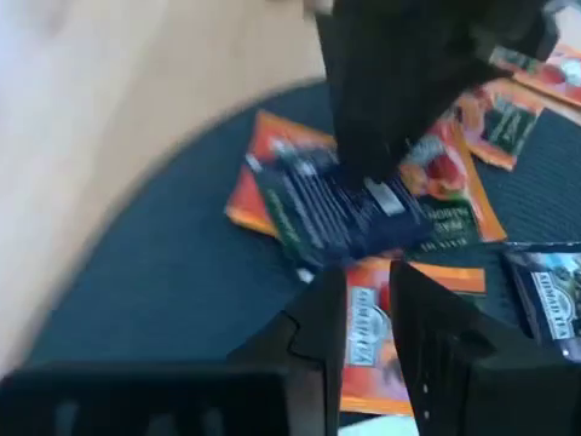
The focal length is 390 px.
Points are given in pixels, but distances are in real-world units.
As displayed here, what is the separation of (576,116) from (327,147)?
0.633 ft

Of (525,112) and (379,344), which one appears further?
(525,112)

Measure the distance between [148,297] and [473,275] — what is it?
146 millimetres

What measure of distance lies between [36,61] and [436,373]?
23.6cm

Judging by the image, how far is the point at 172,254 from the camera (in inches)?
6.63

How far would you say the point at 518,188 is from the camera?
21.6cm

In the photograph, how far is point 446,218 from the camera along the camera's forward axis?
0.637 ft

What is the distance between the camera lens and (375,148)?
0.542ft

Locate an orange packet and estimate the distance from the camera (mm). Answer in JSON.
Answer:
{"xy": [366, 327], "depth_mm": 161}

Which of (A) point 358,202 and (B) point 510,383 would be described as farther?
(A) point 358,202

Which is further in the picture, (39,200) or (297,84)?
(297,84)

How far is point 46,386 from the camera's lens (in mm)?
36

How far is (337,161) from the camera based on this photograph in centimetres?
20.0

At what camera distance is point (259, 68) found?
0.231m

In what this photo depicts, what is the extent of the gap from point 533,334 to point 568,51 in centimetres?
24.8

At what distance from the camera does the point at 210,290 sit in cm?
16.3

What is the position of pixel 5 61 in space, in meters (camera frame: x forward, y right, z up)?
(0.206, -0.142, 0.078)

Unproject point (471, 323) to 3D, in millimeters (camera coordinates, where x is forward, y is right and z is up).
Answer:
(65, 31, -18)
